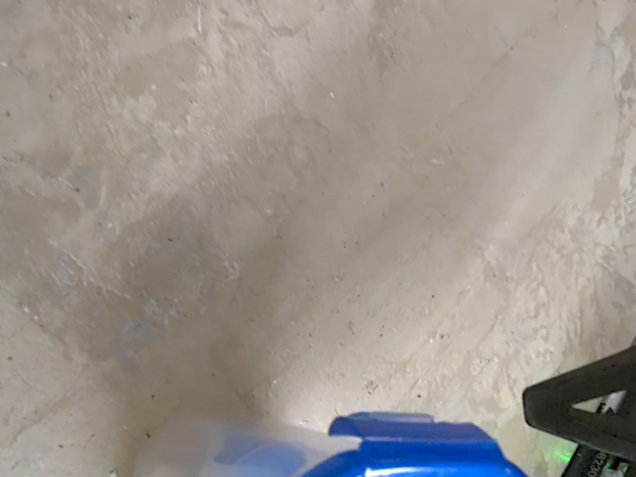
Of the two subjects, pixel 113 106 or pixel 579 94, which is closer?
pixel 113 106

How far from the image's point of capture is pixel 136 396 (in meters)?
0.226

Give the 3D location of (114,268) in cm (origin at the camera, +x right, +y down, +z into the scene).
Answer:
(-7.8, 1.2, 23.0)

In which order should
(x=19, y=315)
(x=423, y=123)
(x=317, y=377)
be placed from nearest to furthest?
(x=19, y=315) < (x=317, y=377) < (x=423, y=123)

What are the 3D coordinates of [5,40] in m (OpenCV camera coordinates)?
(-0.110, -0.063, 0.228)

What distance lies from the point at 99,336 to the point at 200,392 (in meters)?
0.044

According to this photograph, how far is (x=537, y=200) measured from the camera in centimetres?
34.4

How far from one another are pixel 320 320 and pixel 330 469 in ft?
0.548

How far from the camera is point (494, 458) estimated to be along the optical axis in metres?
0.115

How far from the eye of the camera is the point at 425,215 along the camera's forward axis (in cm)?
30.5

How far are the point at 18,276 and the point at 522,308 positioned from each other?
0.249 metres

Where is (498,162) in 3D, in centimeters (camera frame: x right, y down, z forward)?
(9.9, -3.6, 33.3)

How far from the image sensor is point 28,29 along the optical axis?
23.2 cm

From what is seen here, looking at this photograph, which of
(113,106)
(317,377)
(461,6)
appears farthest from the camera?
(461,6)

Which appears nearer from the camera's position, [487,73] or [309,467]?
[309,467]

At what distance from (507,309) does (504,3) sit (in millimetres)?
158

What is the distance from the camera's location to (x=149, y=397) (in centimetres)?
22.8

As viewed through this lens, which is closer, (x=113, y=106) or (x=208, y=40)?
(x=113, y=106)

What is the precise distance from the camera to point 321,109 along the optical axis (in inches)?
11.22

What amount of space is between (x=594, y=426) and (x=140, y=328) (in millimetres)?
169

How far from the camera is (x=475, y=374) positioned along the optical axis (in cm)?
30.6

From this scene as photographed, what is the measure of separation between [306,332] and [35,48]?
14.4cm

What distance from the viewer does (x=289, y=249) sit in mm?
266
